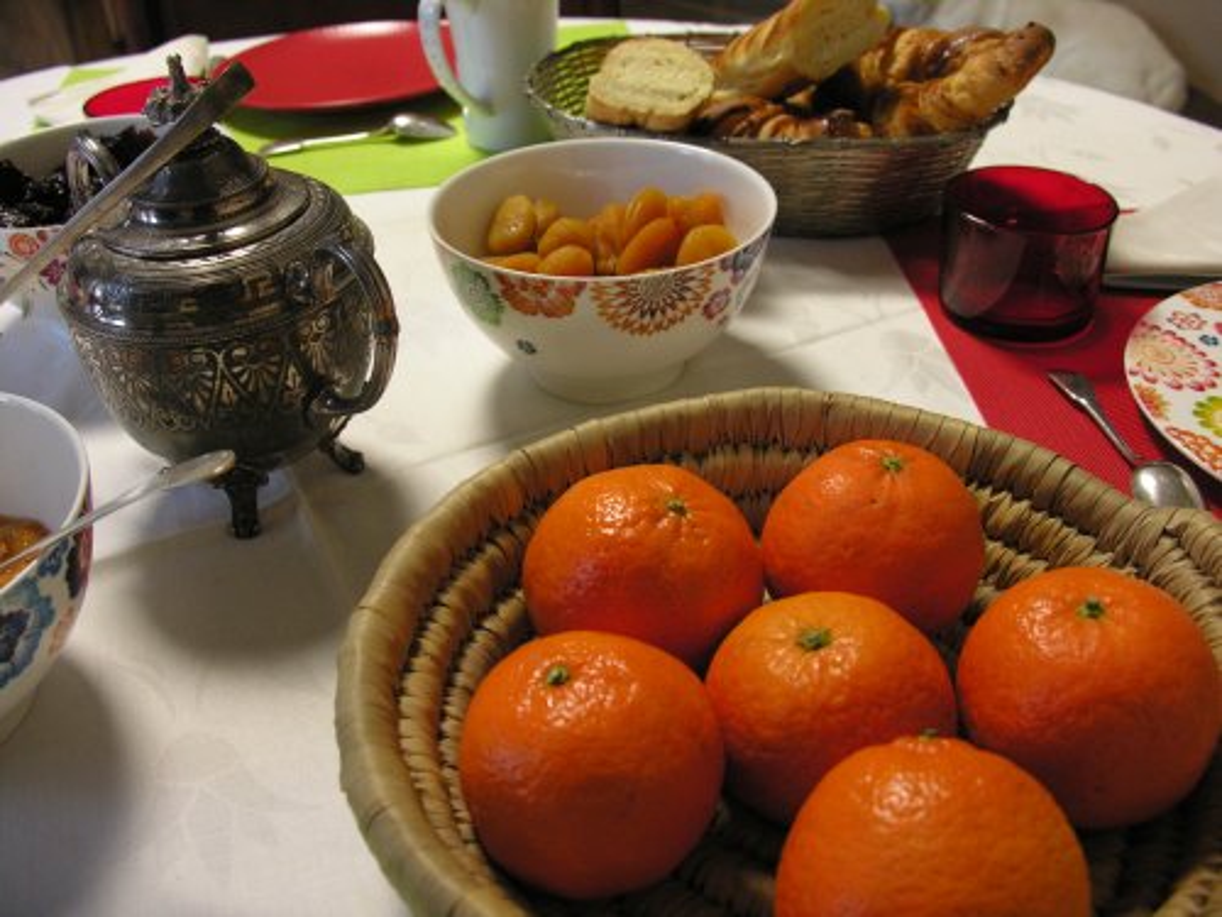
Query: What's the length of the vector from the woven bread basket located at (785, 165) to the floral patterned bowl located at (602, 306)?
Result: Approx. 17.9 centimetres
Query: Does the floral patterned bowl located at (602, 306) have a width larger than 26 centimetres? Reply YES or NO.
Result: NO
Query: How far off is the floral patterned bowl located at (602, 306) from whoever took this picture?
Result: Approx. 57.6 centimetres
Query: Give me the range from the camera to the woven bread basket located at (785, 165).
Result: Approx. 70.2 centimetres
